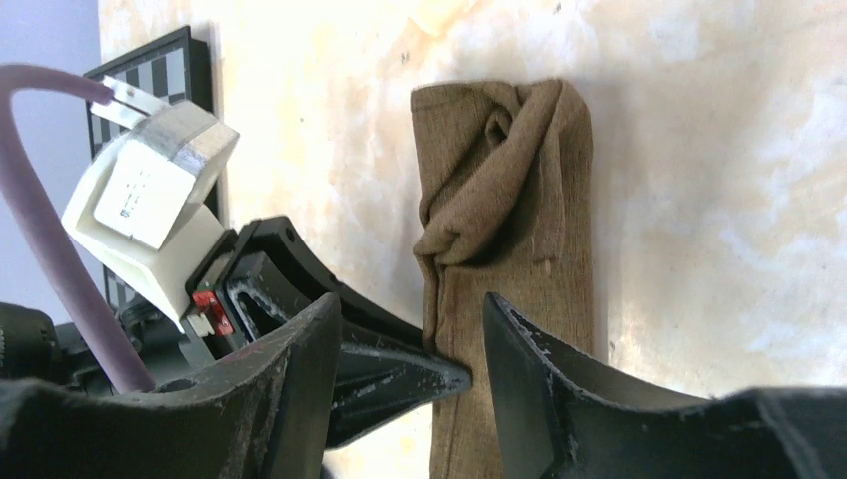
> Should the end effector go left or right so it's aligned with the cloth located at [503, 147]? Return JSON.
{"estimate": "right"}
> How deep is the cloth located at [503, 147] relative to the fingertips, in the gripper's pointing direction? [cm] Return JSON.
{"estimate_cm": 5.9}
